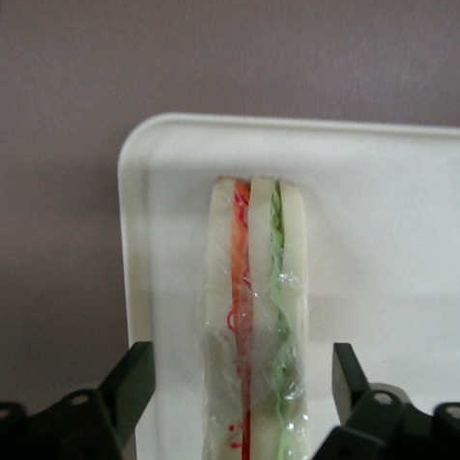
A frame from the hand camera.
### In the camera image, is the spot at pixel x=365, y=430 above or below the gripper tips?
The spot at pixel x=365, y=430 appears below the gripper tips in the camera image.

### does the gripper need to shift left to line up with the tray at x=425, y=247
No.

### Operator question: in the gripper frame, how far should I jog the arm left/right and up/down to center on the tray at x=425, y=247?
Go 4.0 in right and 1.3 in up.

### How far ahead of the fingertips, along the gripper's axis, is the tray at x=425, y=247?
2.4 in in the pointing direction.

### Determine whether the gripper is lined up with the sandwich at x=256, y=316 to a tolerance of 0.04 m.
Yes.

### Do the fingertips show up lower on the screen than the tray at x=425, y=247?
Yes.

